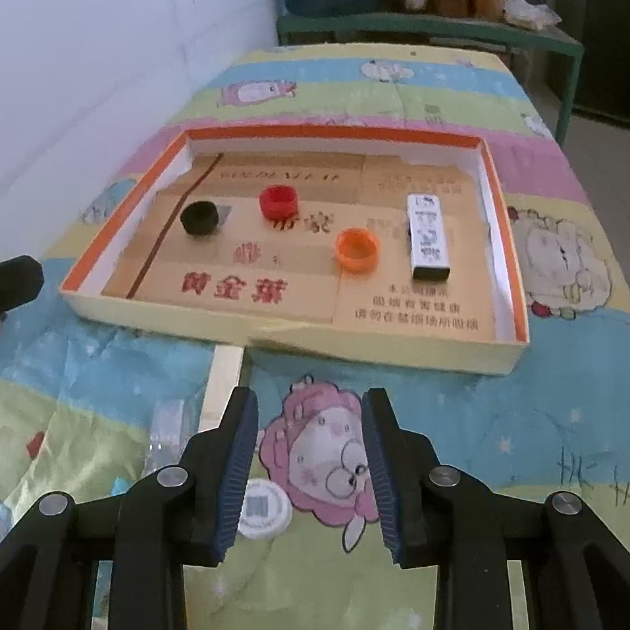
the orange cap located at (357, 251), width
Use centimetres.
I'd say 3 centimetres.
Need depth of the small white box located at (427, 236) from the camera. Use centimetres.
It's about 27 centimetres away.
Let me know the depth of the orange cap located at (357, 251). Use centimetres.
Somewhere near 28 centimetres.
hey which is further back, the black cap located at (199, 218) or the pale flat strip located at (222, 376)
The black cap, I'd say.
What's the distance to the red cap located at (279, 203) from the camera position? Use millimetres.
306 millimetres from the camera.
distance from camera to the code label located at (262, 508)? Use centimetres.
Maybe 17 centimetres.
